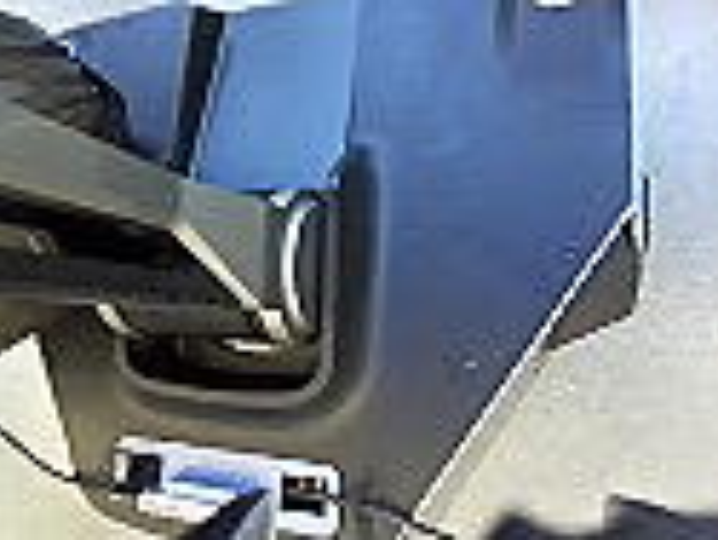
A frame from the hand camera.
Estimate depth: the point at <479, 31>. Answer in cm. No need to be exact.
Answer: 43 centimeters
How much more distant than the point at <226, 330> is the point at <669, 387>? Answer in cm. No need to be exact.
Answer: 23 centimeters
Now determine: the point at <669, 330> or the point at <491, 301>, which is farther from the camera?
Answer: the point at <669, 330>
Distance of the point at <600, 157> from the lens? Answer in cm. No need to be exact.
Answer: 39 centimeters
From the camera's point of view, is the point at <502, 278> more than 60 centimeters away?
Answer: no
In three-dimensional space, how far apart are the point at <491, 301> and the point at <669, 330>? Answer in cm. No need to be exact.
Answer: 38 centimeters
